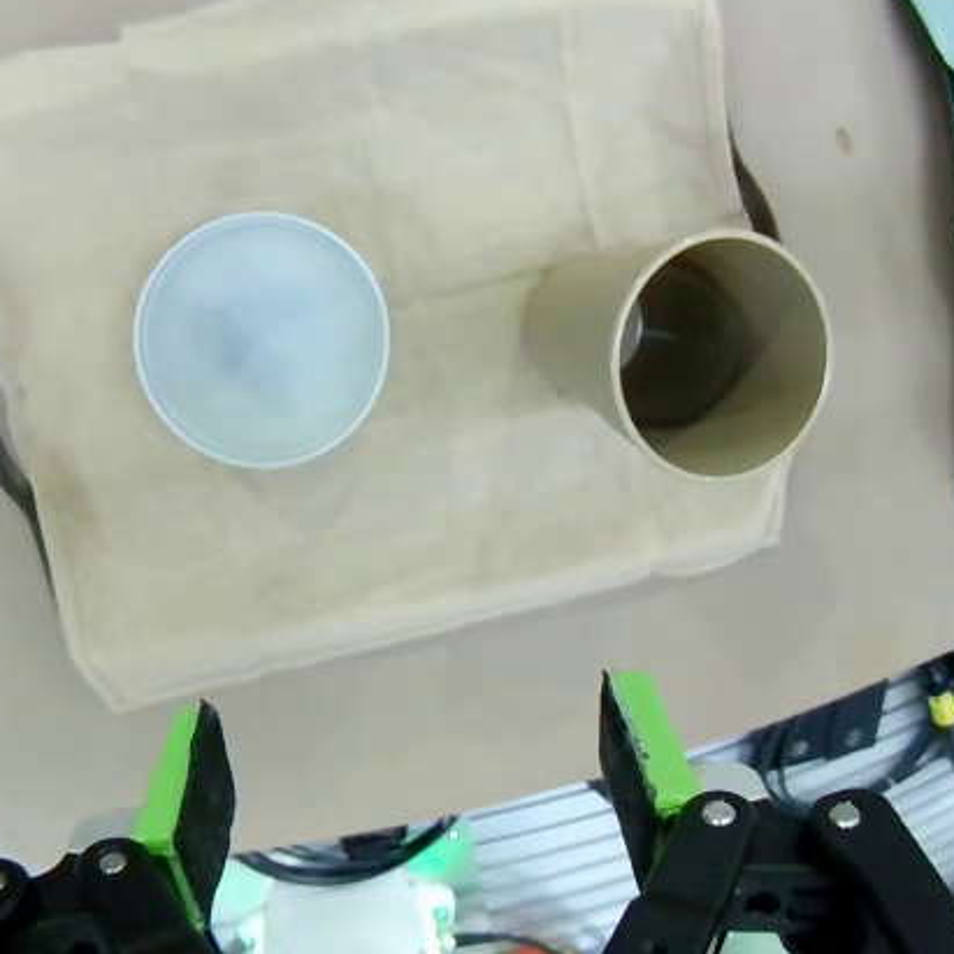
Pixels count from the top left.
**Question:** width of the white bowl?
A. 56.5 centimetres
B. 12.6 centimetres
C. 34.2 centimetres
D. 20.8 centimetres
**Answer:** B

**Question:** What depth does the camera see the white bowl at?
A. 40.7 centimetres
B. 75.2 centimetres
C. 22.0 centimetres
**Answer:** A

